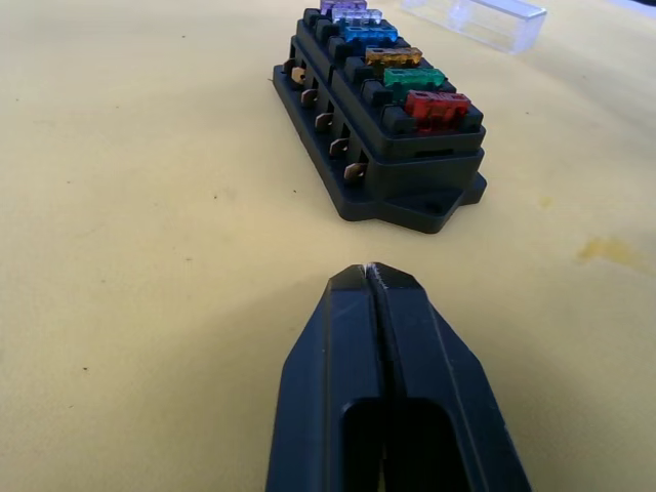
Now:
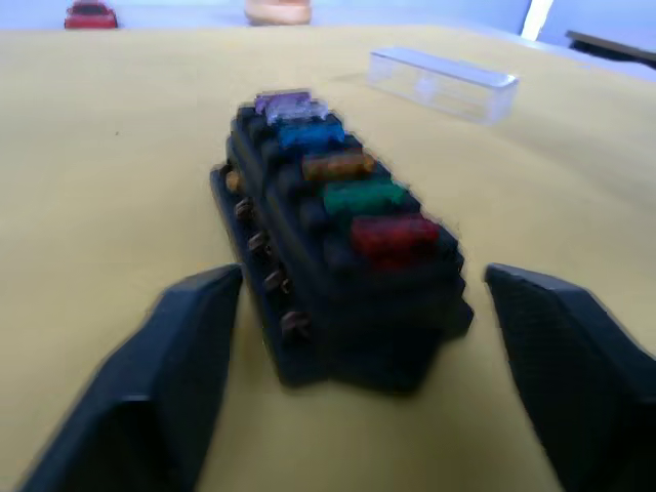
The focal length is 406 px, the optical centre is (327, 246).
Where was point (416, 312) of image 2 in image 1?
[436, 169]
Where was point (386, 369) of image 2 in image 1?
[412, 207]
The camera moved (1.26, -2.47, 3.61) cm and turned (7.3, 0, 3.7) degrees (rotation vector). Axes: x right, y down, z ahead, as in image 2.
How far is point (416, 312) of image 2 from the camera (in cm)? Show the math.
Match in image 1: (436, 169)
Lens distortion: small
With the camera's turn undone = (436, 169) rotated by (-7.3, 0, -3.7) degrees = (431, 215)
Disparity in y = 215 − 312 = -97 px
Pixels from centre = 215 − 246 = -31 px
Depth = (focal length × move down − pixels from centre × move ahead) / disparity = (406 × (-2.47) − (-31) × 3.61) / (-97) = (-1002.82 − (-111.91)) / (-97) = -890.91 / (-97) = 9.2 cm
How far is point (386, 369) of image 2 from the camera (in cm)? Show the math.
Match in image 1: (412, 207)
Lens distortion: small
With the camera's turn undone = (412, 207) rotated by (-7.3, 0, -3.7) degrees = (411, 253)
Disparity in y = 253 − 369 = -116 px
Pixels from centre = 253 − 246 = 7 px
Depth = (focal length × move down − pixels from centre × move ahead) / disparity = (406 × (-2.47) − 7 × 3.61) / (-116) = (-1002.82 − 25.27) / (-116) = -1028.09 / (-116) = 8.9 cm
